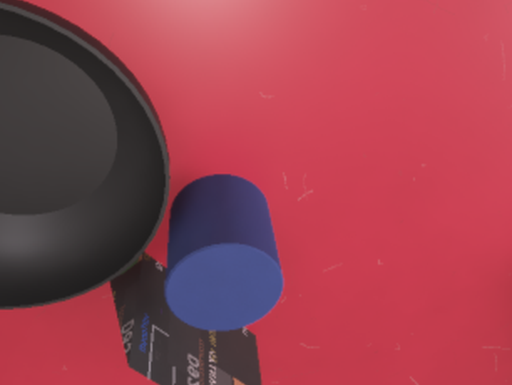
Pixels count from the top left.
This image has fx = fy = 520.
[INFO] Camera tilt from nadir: 35 degrees
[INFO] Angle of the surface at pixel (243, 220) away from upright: 0 degrees
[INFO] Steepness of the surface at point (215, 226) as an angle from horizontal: 90 degrees
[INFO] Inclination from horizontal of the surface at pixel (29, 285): 77 degrees
